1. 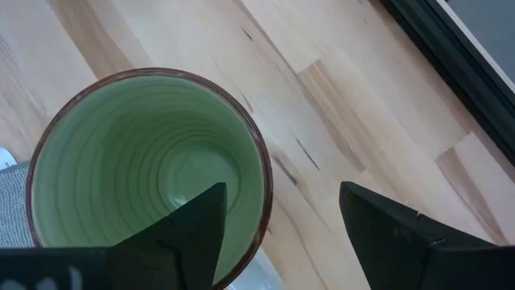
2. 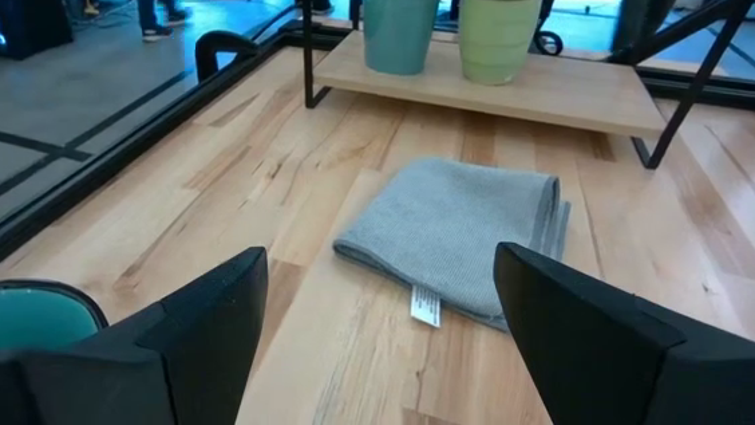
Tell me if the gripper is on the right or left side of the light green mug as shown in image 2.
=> left
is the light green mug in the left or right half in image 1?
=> left
